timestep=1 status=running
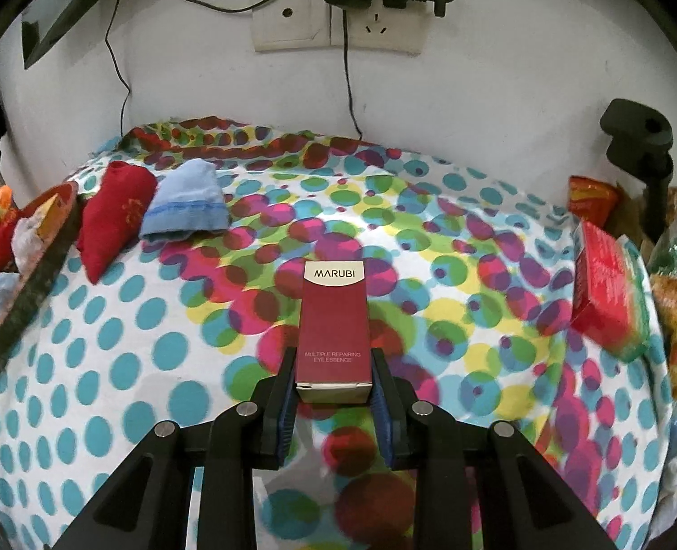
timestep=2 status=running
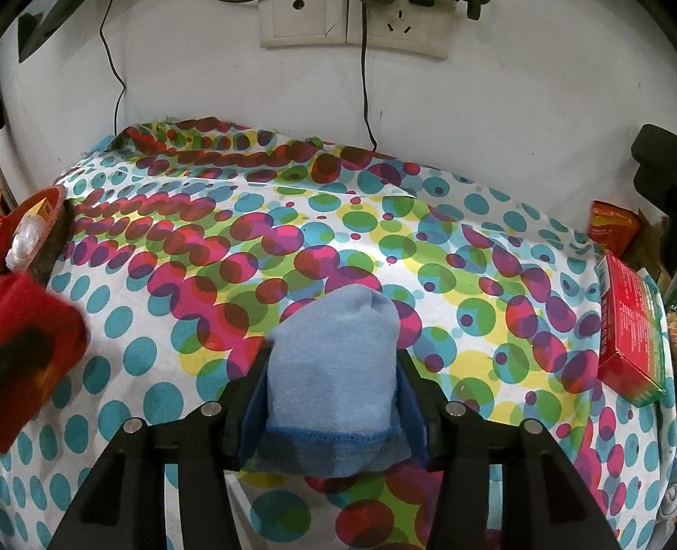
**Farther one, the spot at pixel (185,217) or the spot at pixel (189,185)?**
The spot at pixel (189,185)

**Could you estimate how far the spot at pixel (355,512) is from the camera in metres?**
0.079 meters

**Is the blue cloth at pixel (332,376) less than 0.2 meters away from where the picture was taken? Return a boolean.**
True

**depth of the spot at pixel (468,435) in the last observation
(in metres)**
0.062 meters

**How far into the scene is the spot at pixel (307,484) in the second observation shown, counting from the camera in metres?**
0.087 meters

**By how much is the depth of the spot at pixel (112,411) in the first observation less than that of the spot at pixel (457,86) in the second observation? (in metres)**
0.075 meters

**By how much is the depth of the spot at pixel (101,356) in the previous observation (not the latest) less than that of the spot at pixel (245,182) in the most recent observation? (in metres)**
0.106 meters

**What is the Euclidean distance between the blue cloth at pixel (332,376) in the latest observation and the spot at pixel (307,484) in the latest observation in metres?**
0.051 meters

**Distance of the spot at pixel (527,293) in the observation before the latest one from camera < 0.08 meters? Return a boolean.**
False

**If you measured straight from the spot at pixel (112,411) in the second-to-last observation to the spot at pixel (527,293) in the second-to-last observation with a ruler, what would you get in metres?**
0.264 meters

